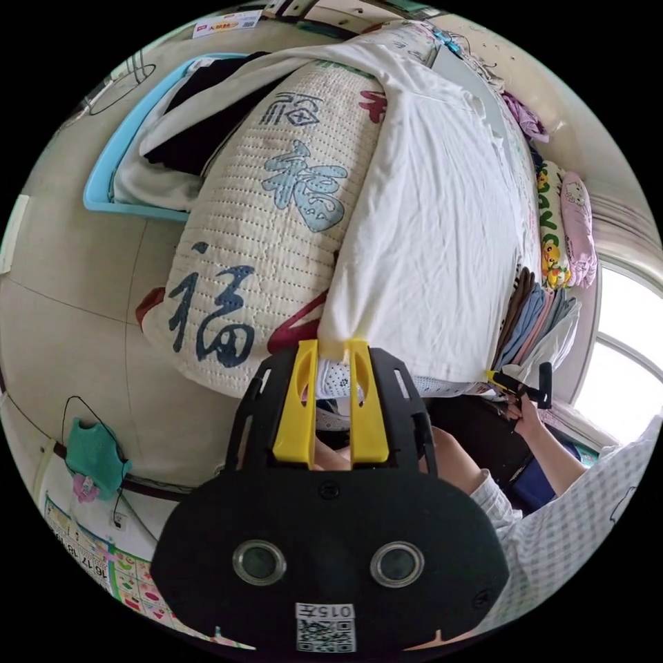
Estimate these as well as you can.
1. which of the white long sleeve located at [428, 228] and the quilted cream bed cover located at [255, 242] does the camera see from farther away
The white long sleeve.
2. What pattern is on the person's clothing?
It has a grey and white checked pattern.
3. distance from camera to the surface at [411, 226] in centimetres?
20.3 cm.
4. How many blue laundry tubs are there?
There is one blue laundry tub.
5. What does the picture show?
A hand-held gripper with yellow jaws is in front of a white long-sleeved garment spread on a quilted bed, with folded clothes and a blue tub of laundry nearby.
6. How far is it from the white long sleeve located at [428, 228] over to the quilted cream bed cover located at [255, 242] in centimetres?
21.0 cm.
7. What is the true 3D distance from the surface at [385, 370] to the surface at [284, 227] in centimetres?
15.7 cm.
